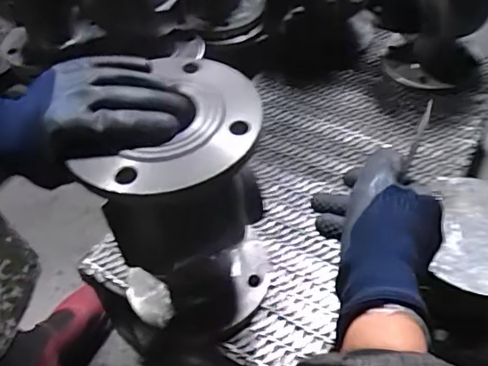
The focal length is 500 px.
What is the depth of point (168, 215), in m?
0.456
